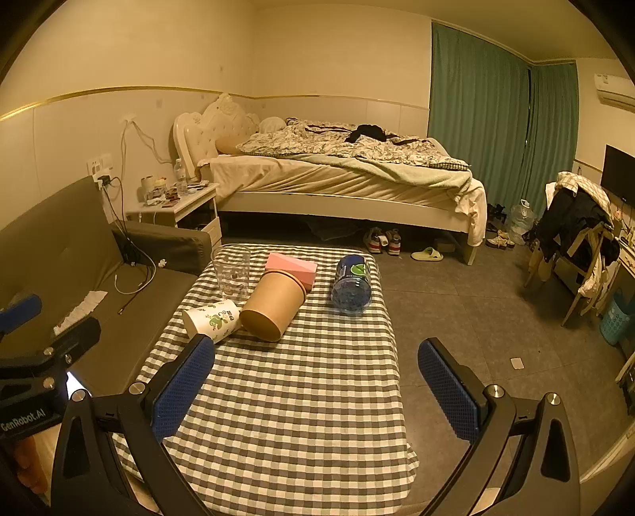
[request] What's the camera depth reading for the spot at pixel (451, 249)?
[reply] 1.70 meters.
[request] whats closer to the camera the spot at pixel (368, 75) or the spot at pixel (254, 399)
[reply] The spot at pixel (254, 399).
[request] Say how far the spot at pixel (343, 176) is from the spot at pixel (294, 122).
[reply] 0.98 meters.
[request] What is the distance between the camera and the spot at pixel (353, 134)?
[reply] 1.80 meters.
